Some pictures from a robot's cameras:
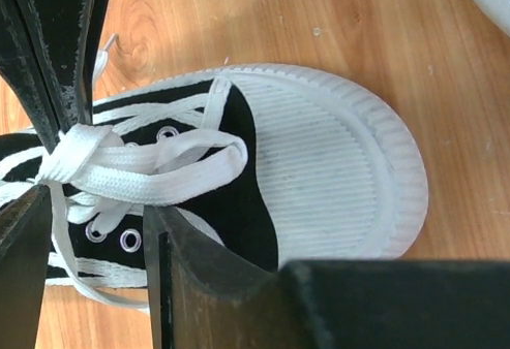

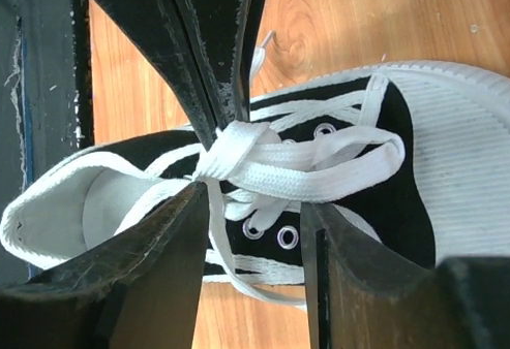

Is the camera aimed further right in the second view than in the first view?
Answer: no
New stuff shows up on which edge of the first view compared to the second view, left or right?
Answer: right
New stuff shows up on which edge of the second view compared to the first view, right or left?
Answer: left
